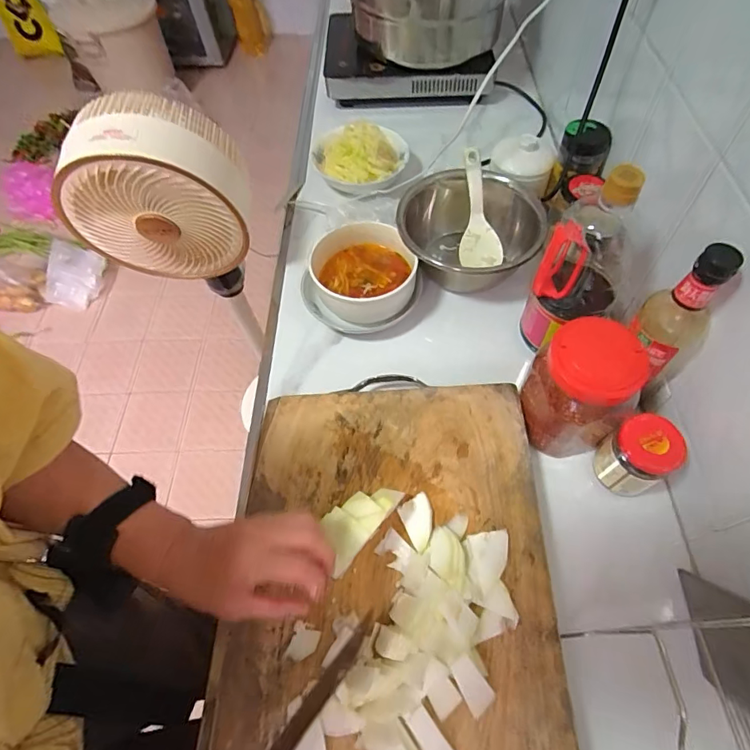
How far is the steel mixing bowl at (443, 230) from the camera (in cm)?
67.2
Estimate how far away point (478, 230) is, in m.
0.67
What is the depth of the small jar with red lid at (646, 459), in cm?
49.4
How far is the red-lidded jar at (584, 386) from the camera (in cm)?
49.8
